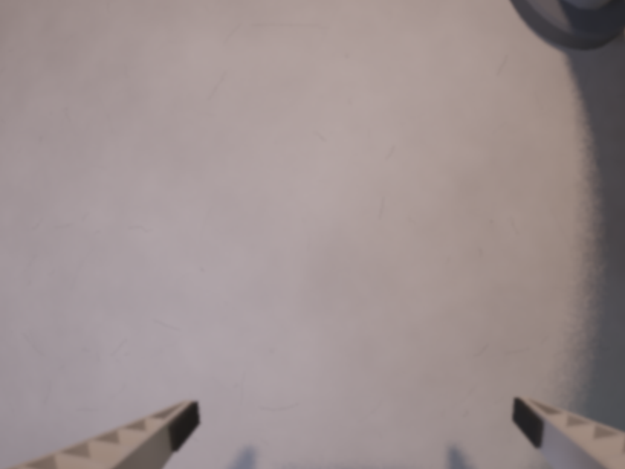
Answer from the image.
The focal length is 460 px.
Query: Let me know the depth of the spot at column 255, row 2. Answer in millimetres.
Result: Approximately 255 millimetres
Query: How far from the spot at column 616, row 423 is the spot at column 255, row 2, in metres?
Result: Approximately 0.346 metres
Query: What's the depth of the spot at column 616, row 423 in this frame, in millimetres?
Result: Approximately 228 millimetres
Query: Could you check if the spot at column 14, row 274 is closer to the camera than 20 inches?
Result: Yes
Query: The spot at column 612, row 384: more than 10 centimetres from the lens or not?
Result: Yes
